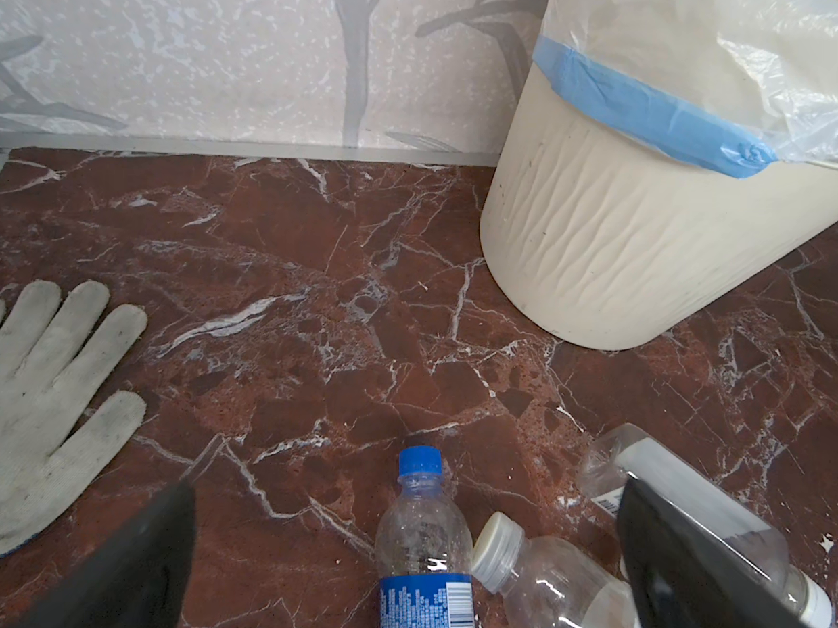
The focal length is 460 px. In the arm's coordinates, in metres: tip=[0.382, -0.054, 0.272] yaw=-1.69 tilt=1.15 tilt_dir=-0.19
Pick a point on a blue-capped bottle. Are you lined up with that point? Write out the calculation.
Blue-capped bottle: at (423, 575)
Where the gripper would land if lowered vertically: (336, 601)
Gap right in the picture ~ 0.046 m
Gap up in the picture ~ 0.009 m
Picture right, in the arm's axes = (cos(yaw), sin(yaw)) = (cos(-1.69), sin(-1.69)) = (-0.119, -0.993)
Picture up, in the arm's axes = (-sin(yaw), cos(yaw)) = (0.993, -0.119)
Move = gap right * picture right + gap up * picture up = 0.046 * (-0.119, -0.993) + 0.009 * (0.993, -0.119) = (0.003, -0.047) m
Goal = tip + move = (0.382, -0.054) + (0.003, -0.047) = (0.385, -0.101) m
Distance to move = sqrt(0.003**2 + (-0.047)**2) = 0.047 m
Lined up (within 0.02 m)? 0.047 >= 0.02, so no
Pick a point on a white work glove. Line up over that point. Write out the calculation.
White work glove: at (5, 406)
Where the gripper would land if lowered vertically: (336, 601)
Gap right in the picture ~ -0.239 m
Gap up in the picture ~ 0.100 m
Picture right, in the arm's axes = (cos(yaw), sin(yaw)) = (cos(-1.69), sin(-1.69)) = (-0.119, -0.993)
Picture up, in the arm's axes = (-sin(yaw), cos(yaw)) = (0.993, -0.119)
Move = gap right * picture right + gap up * picture up = -0.239 * (-0.119, -0.993) + 0.100 * (0.993, -0.119) = (0.128, 0.225) m
Goal = tip + move = (0.382, -0.054) + (0.128, 0.225) = (0.510, 0.171) m
Distance to move = sqrt(0.128**2 + 0.225**2) = 0.259 m
Lined up before the move (within 0.02 m)? 0.259 >= 0.02, so no
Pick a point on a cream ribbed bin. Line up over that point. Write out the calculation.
Cream ribbed bin: at (637, 259)
Where the gripper would land if lowered vertically: (336, 601)
Gap right in the picture ~ 0.187 m
Gap up in the picture ~ 0.176 m
Picture right, in the arm's axes = (cos(yaw), sin(yaw)) = (cos(-1.69), sin(-1.69)) = (-0.119, -0.993)
Picture up, in the arm's axes = (-sin(yaw), cos(yaw)) = (0.993, -0.119)
Move = gap right * picture right + gap up * picture up = 0.187 * (-0.119, -0.993) + 0.176 * (0.993, -0.119) = (0.153, -0.207) m
Goal = tip + move = (0.382, -0.054) + (0.153, -0.207) = (0.535, -0.261) m
Distance to move = sqrt(0.153**2 + (-0.207)**2) = 0.257 m
Lined up before the move (within 0.02 m)? 0.257 >= 0.02, so no
